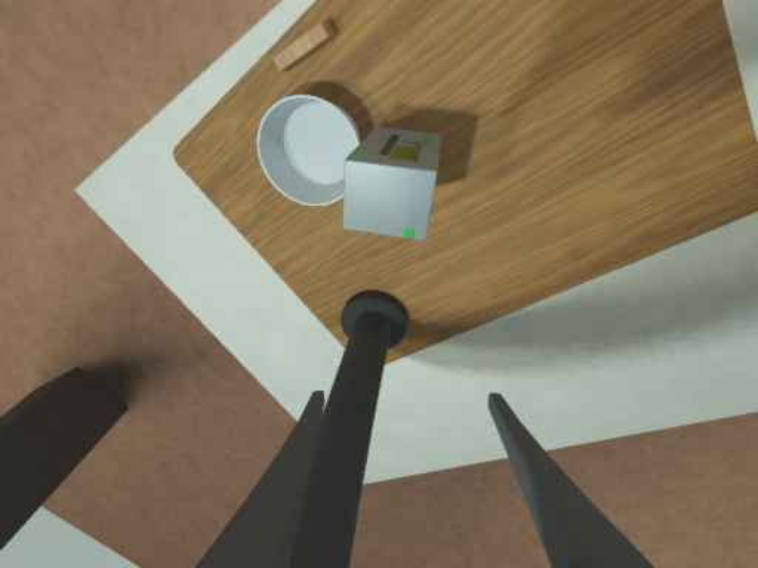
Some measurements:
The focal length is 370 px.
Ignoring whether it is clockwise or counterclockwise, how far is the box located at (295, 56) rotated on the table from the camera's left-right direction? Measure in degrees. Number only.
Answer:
29
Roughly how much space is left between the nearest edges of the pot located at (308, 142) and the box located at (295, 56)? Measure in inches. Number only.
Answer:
1.0
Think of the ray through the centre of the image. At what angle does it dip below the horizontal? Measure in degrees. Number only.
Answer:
57
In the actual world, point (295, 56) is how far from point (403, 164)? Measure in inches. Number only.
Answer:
6.5
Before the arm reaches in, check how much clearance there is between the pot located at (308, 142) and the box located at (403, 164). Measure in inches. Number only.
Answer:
0.2
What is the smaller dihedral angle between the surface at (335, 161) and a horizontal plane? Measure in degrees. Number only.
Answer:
0
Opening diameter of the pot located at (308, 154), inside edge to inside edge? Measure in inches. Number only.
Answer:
3.8
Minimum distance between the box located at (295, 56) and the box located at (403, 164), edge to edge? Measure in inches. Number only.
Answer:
3.3
